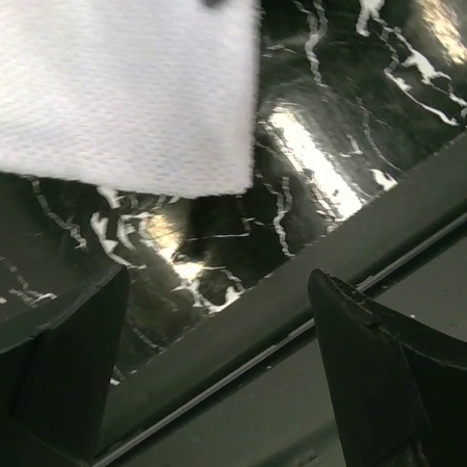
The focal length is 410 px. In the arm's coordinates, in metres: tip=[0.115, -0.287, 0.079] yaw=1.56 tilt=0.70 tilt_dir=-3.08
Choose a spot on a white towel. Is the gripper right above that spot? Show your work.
White towel: at (67, 80)
Spot straight below the gripper: (228, 243)
Error right in the picture ≈ -0.077 m
Error up in the picture ≈ 0.081 m
Picture right, in the arm's axes = (cos(yaw), sin(yaw)) = (cos(1.56), sin(1.56)) = (0.011, 1.000)
Picture up, in the arm's axes = (-sin(yaw), cos(yaw)) = (-1.000, 0.011)
Move = error right × picture right + error up × picture up = -0.077 × (0.011, 1.000) + 0.081 × (-1.000, 0.011) = (-0.082, -0.076) m
Goal = tip + move = (0.115, -0.287) + (-0.082, -0.076) = (0.033, -0.363) m
Length of the move = √((-0.082)² + (-0.076)²) = 0.112 m
Lined up (within 0.02 m)? 0.112 ≥ 0.02, so no
